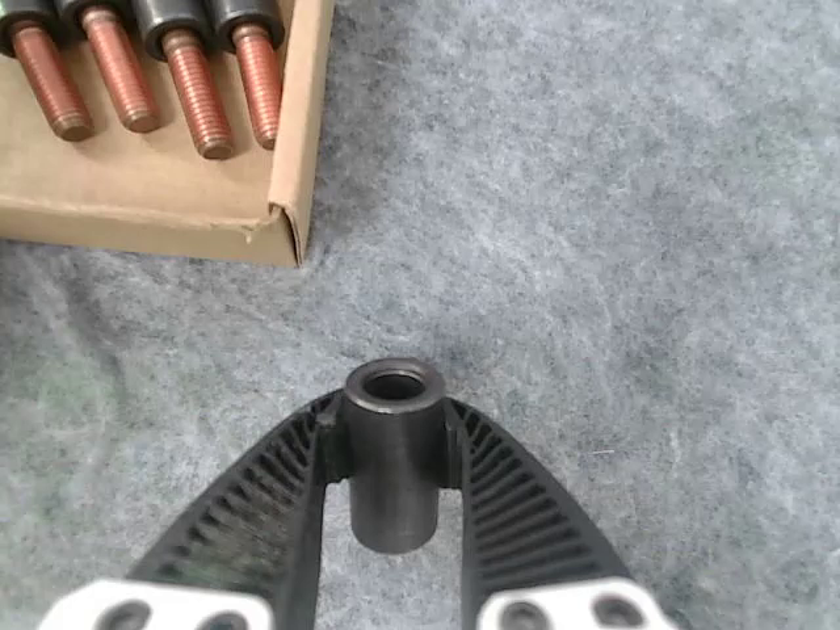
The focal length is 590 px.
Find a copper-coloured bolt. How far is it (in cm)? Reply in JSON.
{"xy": [208, 124], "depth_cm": 15.7}
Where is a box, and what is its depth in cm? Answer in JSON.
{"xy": [121, 189], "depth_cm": 16.0}
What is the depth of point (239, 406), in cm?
14.8
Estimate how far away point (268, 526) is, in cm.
9.0
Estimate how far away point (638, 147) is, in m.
0.182
